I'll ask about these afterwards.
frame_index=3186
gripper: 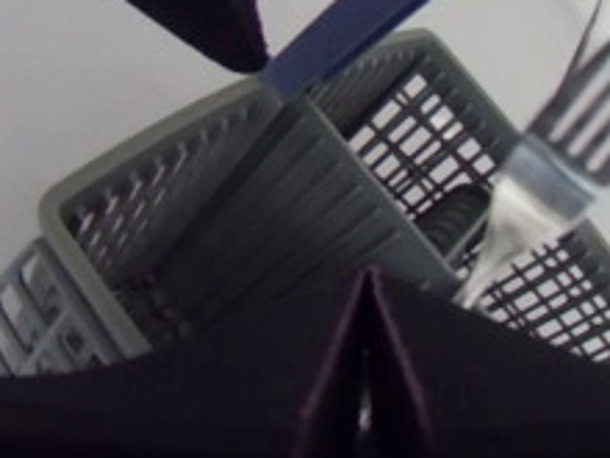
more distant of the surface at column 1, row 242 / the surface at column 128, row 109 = The surface at column 128, row 109.
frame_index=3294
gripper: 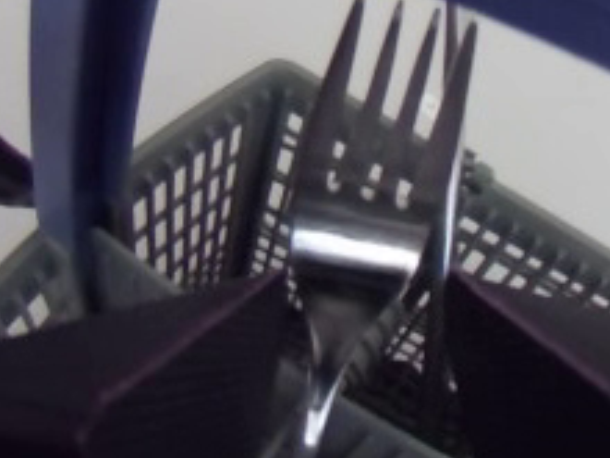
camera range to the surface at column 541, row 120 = 368 millimeters.
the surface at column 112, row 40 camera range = 85 millimeters.
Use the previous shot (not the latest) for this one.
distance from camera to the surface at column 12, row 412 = 44 millimeters.
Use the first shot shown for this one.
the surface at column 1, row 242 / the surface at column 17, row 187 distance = 25 millimeters.
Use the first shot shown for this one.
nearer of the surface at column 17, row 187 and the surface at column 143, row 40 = The surface at column 17, row 187.
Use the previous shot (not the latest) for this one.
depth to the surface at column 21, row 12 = 258 millimeters.
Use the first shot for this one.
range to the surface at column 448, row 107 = 217 millimeters.
